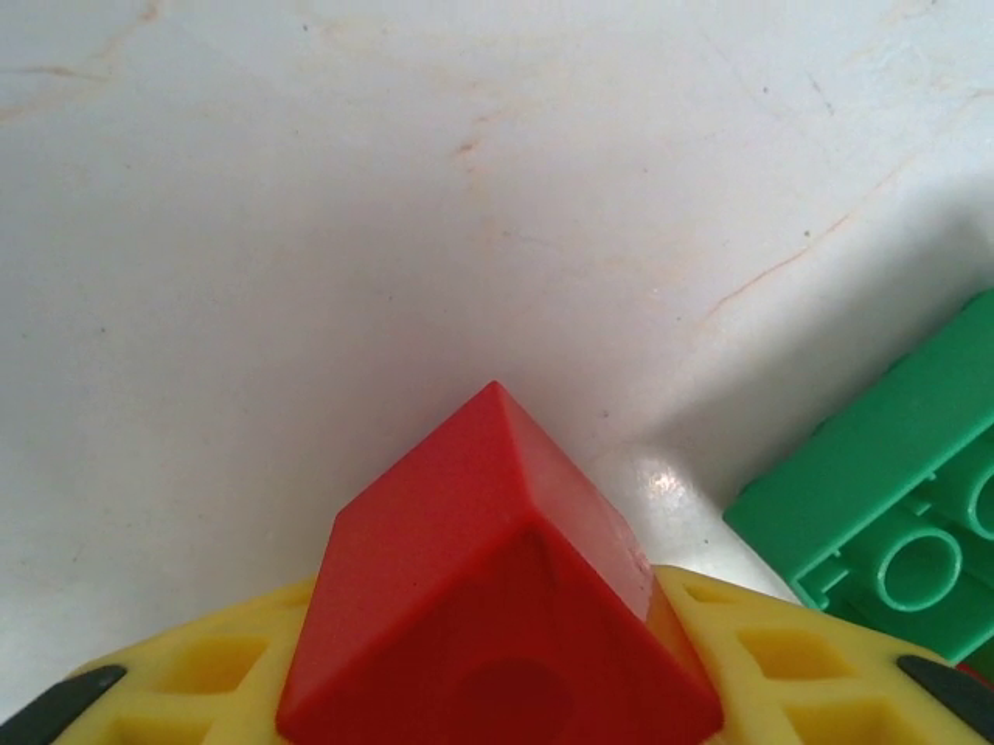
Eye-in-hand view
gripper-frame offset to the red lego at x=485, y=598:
0.2cm left; 2.9cm up; 2.8cm back.
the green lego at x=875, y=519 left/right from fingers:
5.3cm right.
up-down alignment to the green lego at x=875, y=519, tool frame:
1.5cm up.
